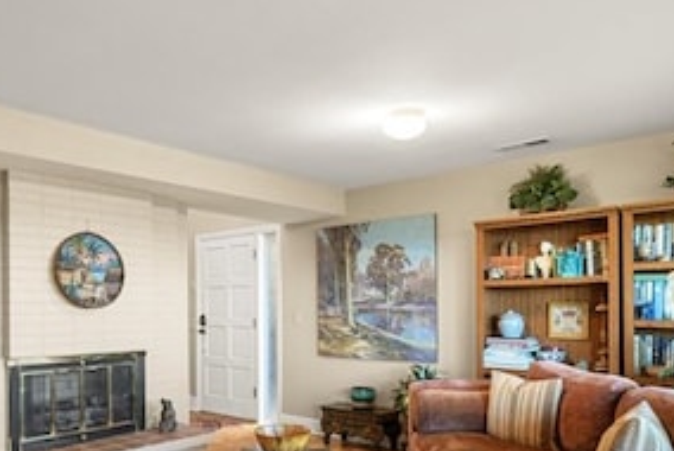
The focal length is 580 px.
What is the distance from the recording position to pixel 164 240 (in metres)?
4.68

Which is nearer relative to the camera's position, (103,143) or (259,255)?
(103,143)

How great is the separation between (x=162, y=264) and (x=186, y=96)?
195cm

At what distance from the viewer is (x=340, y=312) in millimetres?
5514

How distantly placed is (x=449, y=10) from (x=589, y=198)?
2.55 metres

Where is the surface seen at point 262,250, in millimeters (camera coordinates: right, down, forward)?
(-857, 314, 6370)

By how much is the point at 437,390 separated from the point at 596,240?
1.59 meters

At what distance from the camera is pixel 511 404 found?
3.34 metres

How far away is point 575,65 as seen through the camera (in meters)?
2.95

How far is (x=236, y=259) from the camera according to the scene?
21.5 feet

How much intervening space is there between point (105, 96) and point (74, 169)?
0.75 meters

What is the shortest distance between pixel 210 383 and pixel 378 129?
165 inches

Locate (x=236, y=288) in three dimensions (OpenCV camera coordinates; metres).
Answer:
(-1.18, 0.75, 6.51)

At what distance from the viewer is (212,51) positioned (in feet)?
8.53

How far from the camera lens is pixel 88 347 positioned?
3.84 m

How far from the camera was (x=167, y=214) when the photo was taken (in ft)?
15.5

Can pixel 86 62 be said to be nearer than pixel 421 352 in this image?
Yes

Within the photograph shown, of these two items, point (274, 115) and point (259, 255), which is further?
point (259, 255)

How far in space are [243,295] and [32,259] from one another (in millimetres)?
3036

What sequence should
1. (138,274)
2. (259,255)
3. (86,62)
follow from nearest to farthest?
(86,62) → (138,274) → (259,255)

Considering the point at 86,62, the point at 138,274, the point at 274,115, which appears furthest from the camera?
the point at 138,274

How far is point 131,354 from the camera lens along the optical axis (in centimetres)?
410

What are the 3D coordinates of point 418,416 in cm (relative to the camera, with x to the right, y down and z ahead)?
(49, 119, 350)
